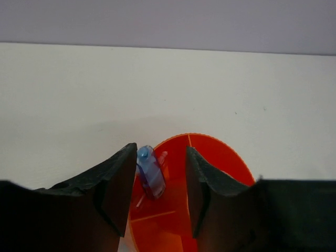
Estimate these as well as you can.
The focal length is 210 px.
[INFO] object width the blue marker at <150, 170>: 2.0 centimeters
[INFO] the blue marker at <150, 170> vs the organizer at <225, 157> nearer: the blue marker
